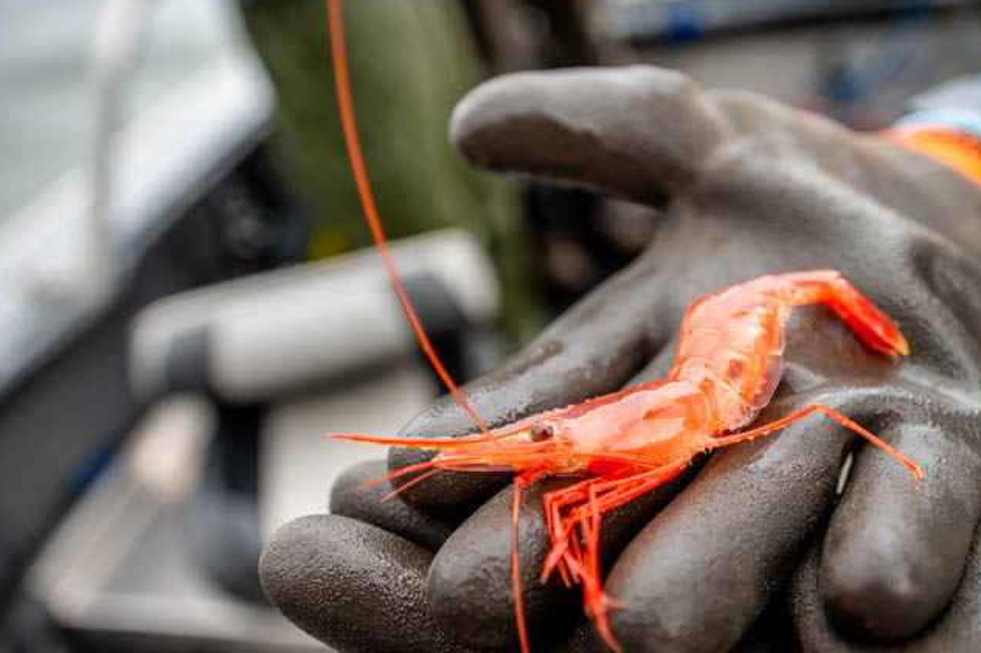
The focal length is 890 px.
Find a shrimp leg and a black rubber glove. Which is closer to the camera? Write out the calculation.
Shrimp leg: at (587, 532), depth ≈ 20.2 cm
Black rubber glove: at (634, 323), depth ≈ 25.2 cm
Compare the depths: 20.2 < 25.2
Closer: shrimp leg
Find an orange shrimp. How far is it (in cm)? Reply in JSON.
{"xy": [663, 419], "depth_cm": 23.1}
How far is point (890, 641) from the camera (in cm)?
18.7
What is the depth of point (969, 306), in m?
0.246
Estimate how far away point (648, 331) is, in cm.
25.4
